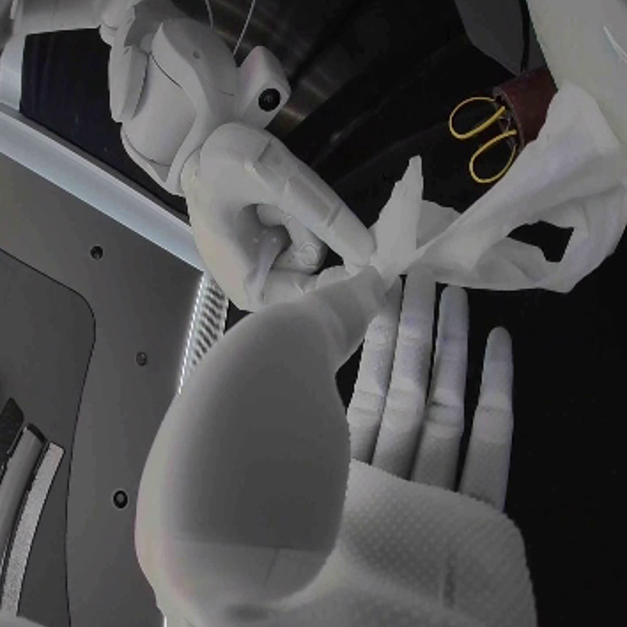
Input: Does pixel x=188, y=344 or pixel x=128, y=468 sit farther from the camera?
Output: pixel x=188, y=344
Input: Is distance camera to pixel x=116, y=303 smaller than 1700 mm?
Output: yes
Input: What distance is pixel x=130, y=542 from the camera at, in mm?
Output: 697
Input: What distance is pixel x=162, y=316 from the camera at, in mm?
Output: 1185
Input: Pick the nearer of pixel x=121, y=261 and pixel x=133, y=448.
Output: pixel x=133, y=448
